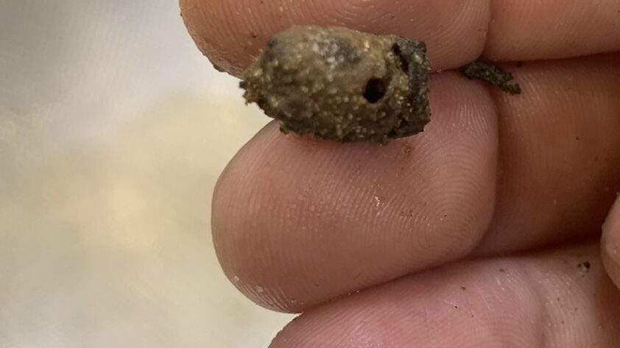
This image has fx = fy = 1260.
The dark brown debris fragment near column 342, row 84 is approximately 0.9 centimetres in width.
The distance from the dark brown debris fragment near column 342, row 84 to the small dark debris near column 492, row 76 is 2.4 centimetres.
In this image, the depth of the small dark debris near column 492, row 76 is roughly 12.0 centimetres.
